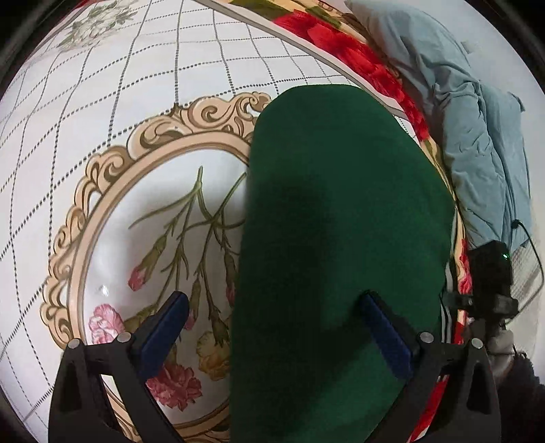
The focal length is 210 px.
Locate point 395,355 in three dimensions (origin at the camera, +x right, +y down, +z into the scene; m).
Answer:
(0.050, 0.051, 0.064)

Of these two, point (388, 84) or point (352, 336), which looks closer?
point (352, 336)

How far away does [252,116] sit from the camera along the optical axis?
182 millimetres

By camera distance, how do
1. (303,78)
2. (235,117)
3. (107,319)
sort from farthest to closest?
(303,78)
(235,117)
(107,319)

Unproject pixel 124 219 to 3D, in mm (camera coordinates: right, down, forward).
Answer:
(-105, -8, 120)

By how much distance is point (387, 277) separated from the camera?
0.118m

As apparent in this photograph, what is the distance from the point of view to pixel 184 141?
14.8 cm

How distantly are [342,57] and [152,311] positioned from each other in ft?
1.708

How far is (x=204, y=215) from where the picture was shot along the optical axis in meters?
0.148

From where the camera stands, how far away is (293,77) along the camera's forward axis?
0.227 m

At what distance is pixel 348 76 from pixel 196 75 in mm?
291

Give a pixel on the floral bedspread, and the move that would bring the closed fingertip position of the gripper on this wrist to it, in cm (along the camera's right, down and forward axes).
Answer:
(153,85), offset (-11.5, -17.4, 0.8)

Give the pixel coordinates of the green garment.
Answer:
(340, 238)

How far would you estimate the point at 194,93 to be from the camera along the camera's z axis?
0.158 m

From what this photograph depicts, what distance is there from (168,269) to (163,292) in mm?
17

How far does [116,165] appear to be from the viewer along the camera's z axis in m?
0.120

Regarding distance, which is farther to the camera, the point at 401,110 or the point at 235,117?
the point at 401,110

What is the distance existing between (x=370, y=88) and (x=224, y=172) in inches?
14.82

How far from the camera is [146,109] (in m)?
0.134
